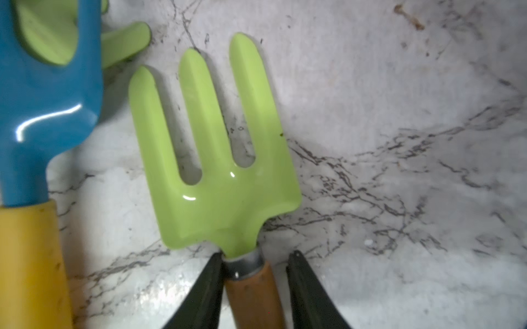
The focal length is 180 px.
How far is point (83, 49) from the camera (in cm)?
7.2
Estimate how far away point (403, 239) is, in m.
0.095
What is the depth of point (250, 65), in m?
0.087
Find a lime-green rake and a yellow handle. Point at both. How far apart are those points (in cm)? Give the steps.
Lime-green rake: at (218, 210), depth ~ 8.6 cm
Yellow handle: at (37, 289), depth ~ 7.9 cm
Gap in the image plane ~ 8.2 cm
Depth gap = 8.6 - 7.9 = 0.7 cm
Total distance = sqrt(gap in the image plane**2 + depth gap**2) = sqrt(8.2**2 + 0.7**2) = 8.2 cm
